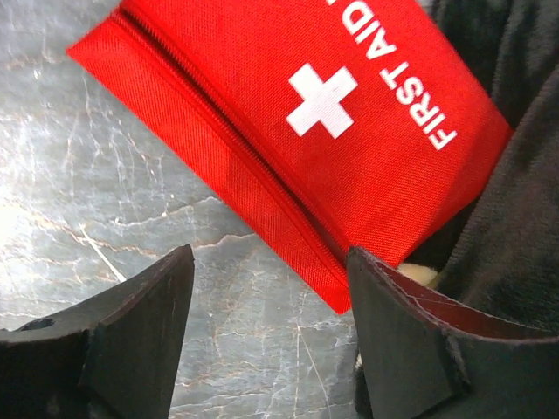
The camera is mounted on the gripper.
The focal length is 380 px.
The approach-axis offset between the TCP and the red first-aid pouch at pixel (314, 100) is 67 millimetres.
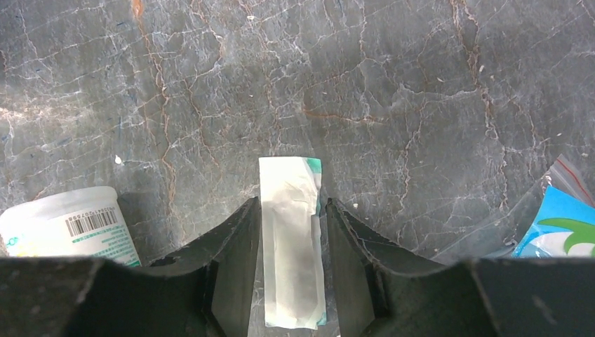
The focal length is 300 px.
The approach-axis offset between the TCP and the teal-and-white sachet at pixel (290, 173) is 16 millimetres.
